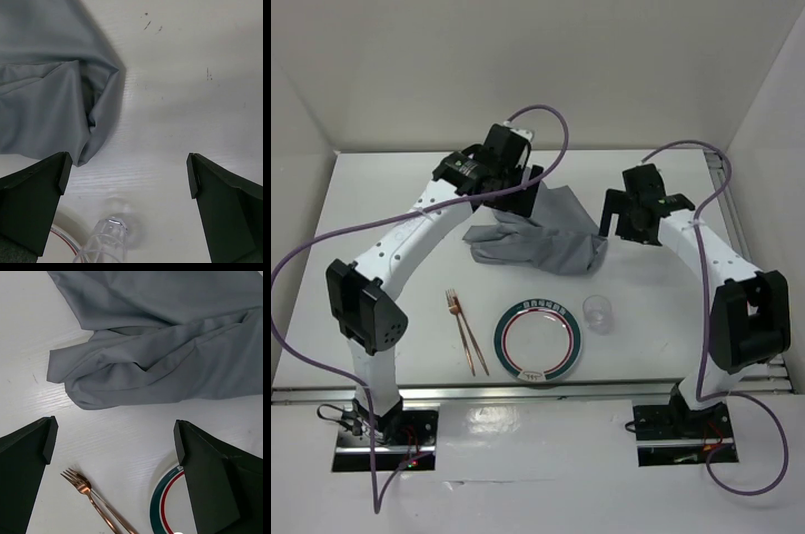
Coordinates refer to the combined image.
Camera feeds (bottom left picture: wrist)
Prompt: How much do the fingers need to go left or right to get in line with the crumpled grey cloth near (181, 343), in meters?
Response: Should be 0.087 meters right.

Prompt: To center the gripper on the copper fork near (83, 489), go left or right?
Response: Left.

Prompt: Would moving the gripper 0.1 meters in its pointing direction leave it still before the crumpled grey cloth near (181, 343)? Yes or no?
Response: yes

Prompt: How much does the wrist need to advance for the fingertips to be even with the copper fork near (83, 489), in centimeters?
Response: 4.8 centimeters or so.

